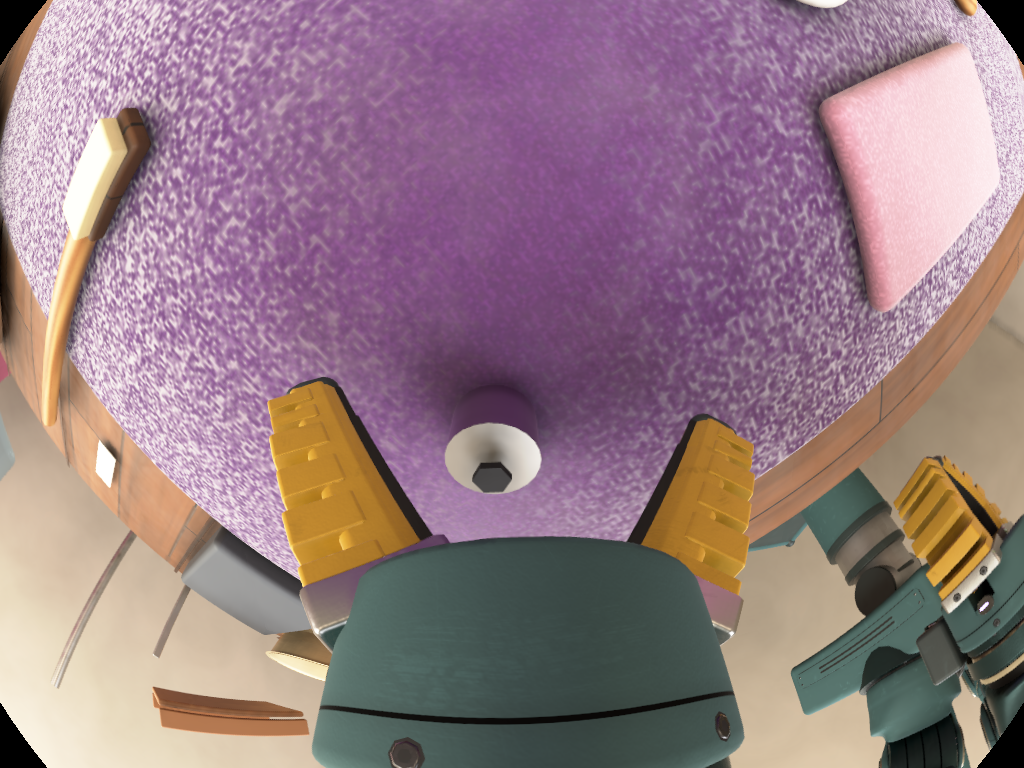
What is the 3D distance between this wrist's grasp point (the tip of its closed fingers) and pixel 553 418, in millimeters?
42

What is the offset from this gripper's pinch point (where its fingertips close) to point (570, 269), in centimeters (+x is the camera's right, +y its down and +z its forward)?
(1.9, -5.7, 0.6)

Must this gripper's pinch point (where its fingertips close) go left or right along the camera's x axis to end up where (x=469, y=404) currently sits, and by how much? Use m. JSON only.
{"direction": "left", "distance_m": 0.018}

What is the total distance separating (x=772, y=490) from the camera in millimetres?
220

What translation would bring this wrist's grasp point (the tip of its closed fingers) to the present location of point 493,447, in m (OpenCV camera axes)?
(-0.009, 0.006, 0.012)

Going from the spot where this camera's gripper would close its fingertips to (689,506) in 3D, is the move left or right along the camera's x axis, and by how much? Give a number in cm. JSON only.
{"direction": "right", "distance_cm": 3.9}

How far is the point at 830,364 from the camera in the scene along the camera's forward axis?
0.142 metres

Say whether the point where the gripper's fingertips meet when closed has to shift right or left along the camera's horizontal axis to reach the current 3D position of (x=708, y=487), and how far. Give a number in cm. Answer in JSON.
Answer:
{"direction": "right", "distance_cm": 4.7}

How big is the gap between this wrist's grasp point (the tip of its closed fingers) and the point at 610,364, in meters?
0.052

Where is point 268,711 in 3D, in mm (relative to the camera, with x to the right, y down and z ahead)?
(-275, 371, 222)

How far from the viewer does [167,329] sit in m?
0.128

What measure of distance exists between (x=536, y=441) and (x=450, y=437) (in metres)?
0.031

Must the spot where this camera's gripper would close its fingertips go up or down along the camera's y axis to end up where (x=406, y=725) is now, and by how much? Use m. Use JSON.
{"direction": "down", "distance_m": 0.017}

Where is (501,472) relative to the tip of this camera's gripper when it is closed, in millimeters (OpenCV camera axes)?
(-5, 13, 5)

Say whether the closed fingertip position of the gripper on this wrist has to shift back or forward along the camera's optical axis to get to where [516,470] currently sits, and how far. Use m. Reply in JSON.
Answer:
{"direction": "forward", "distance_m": 0.018}

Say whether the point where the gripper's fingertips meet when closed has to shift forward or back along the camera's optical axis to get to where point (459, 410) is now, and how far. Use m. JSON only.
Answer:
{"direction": "forward", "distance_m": 0.024}

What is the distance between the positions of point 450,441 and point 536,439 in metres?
0.031

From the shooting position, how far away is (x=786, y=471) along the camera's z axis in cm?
21.0

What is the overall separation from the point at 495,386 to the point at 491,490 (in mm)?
42

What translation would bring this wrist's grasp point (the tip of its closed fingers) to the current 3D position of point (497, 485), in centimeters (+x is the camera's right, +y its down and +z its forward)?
(-0.7, 1.9, 0.9)
